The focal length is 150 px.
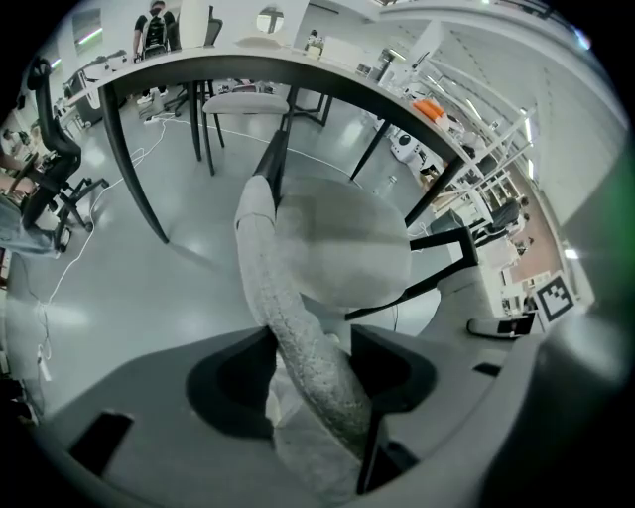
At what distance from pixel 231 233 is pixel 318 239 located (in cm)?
58.3

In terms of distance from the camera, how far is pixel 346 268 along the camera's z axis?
346mm

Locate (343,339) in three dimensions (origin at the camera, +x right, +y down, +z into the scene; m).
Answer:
(0.144, 0.443, 0.705)

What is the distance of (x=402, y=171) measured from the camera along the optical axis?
5.435 ft

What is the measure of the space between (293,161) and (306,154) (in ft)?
0.589

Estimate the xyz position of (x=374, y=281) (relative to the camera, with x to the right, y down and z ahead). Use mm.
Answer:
(149, 69, 362)

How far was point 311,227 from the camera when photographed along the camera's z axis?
34.7 cm

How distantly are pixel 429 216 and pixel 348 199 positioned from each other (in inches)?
63.33

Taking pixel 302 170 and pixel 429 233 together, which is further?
pixel 429 233

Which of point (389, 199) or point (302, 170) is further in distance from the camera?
point (389, 199)

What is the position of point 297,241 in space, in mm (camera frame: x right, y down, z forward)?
(-41, -28, 329)

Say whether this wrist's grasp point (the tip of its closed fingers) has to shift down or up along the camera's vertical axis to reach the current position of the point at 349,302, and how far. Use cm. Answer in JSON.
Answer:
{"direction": "down", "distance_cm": 5.8}

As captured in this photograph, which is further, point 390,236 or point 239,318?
point 239,318

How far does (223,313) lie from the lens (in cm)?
58.3

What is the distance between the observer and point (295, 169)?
1.026m

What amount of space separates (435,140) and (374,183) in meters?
1.095

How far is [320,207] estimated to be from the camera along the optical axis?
14.66 inches

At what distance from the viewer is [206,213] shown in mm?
704

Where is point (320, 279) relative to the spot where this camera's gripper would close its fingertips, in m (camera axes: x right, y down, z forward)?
(0.003, 0.002, 0.215)

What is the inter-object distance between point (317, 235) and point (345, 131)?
78.34 inches

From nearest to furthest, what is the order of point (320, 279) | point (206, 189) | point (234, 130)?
point (320, 279) → point (206, 189) → point (234, 130)

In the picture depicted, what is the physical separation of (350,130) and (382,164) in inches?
26.83

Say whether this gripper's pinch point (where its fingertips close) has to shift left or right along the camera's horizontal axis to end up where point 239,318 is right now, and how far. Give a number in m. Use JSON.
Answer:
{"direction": "left", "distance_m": 0.347}

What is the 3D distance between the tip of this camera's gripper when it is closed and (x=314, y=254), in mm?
229

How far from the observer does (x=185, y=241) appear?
0.618m

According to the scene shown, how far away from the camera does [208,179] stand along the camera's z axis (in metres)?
0.775

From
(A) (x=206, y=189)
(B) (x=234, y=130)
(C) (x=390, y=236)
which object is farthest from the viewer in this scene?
(B) (x=234, y=130)
